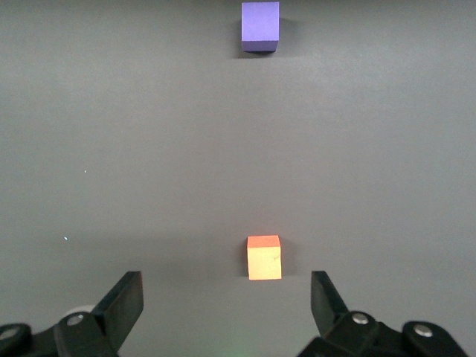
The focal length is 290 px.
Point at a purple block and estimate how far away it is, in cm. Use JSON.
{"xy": [259, 26], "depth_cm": 47.5}
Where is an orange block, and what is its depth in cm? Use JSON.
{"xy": [265, 258], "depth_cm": 53.4}
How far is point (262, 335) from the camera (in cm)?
61.8
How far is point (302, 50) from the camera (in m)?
0.528
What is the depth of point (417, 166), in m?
0.548
